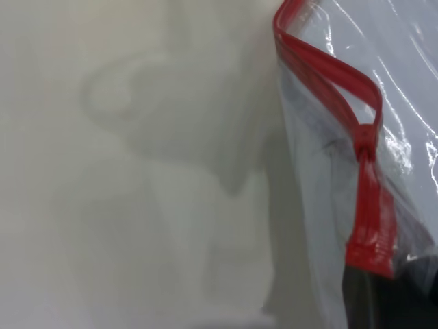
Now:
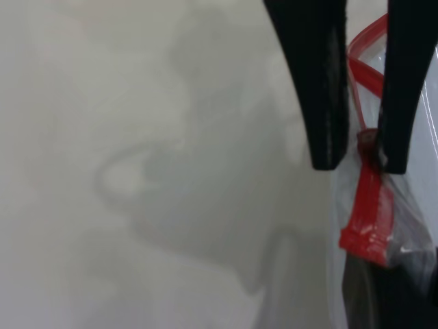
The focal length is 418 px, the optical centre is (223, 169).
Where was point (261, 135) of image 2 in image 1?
[244, 41]
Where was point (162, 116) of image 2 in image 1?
[137, 30]
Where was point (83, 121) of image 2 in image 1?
[54, 42]
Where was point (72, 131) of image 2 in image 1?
[43, 54]
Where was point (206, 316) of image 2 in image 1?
[198, 224]
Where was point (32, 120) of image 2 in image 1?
[1, 46]
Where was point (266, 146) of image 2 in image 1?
[249, 52]
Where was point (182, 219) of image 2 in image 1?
[167, 134]
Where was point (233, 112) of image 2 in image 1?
[211, 19]
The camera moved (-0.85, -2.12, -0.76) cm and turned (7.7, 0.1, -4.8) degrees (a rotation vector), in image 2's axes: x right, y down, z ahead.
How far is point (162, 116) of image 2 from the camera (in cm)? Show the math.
Same point in image 1: (137, 30)
Lens distortion: small
Corrected for the turn = (137, 30) rotated by (-7.7, -0.1, 4.8) degrees = (149, 84)
Shift in y = 84 − 116 = -32 px
Pixels from centre = 84 − 169 = -85 px
Depth = (focal length × move down − pixels from centre × move ahead) ÷ shift = (418 × (-2.12) − (-85) × (-0.76)) ÷ (-32) = (-886.16 − 64.6) ÷ (-32) = -950.76 ÷ (-32) = 29.7 cm
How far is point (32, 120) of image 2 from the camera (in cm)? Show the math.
Same point in image 1: (1, 46)
Lens distortion: small
Corrected for the turn = (1, 46) rotated by (-7.7, -0.1, 4.8) degrees = (16, 88)
Shift in y = 88 − 120 = -32 px
Pixels from centre = 88 − 169 = -81 px
Depth = (focal length × move down − pixels from centre × move ahead) ÷ shift = (418 × (-2.12) − (-81) × (-0.76)) ÷ (-32) = (-886.16 − 61.56) ÷ (-32) = -947.72 ÷ (-32) = 29.6 cm
